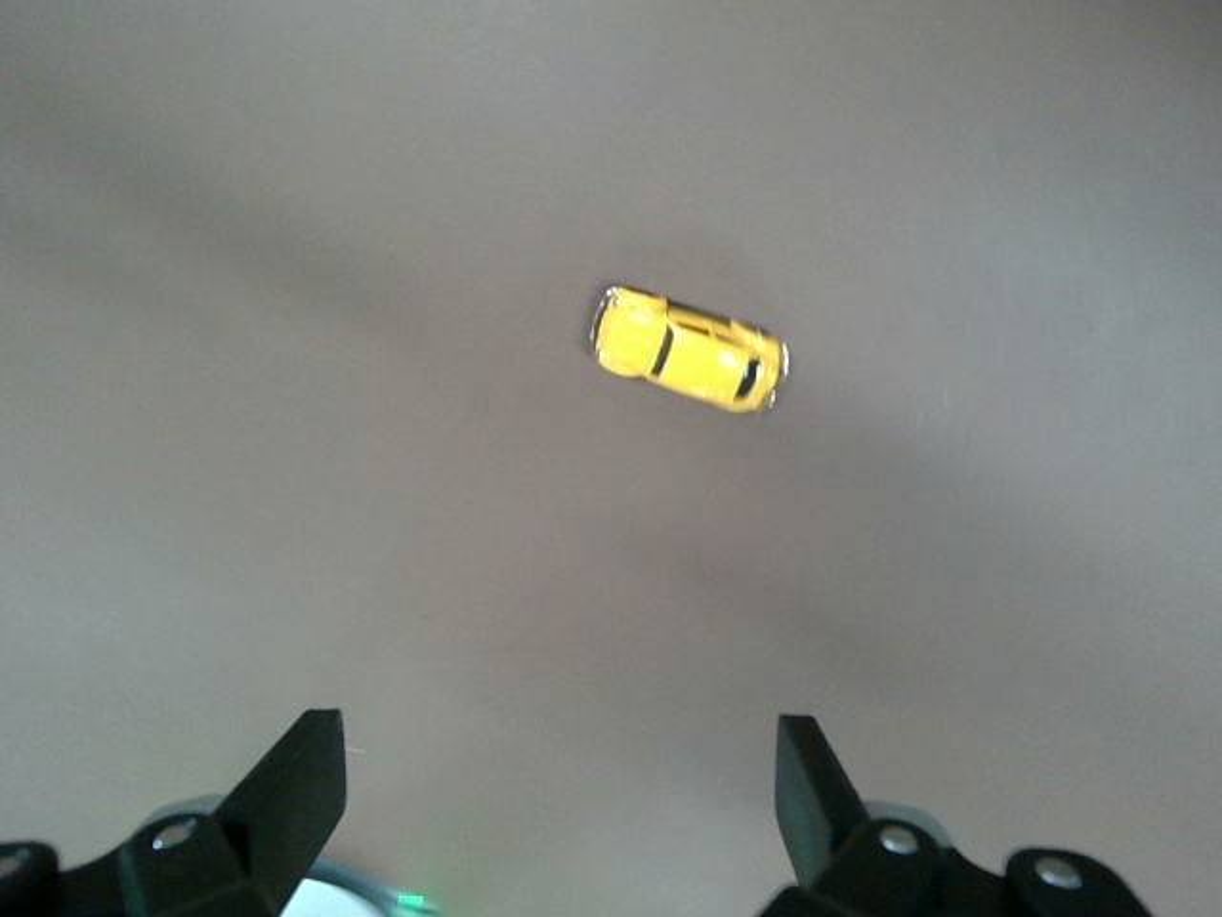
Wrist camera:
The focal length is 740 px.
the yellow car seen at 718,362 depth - 40.3cm.
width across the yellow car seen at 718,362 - 4.7cm.
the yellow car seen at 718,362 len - 11.4cm.
